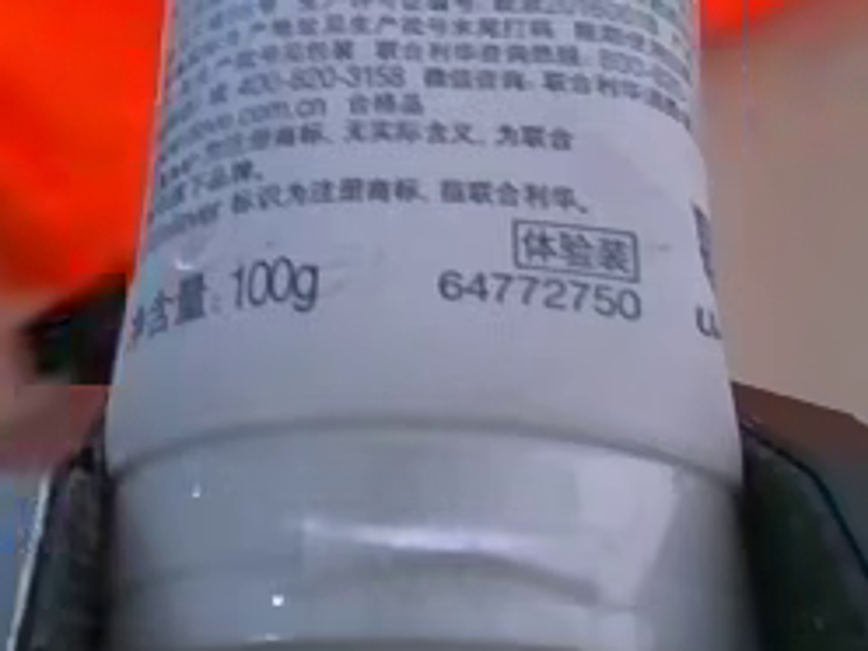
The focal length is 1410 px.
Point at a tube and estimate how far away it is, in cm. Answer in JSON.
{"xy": [421, 418], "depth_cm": 7.5}
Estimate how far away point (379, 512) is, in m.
0.072
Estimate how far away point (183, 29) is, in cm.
9.7
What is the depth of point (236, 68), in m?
0.090
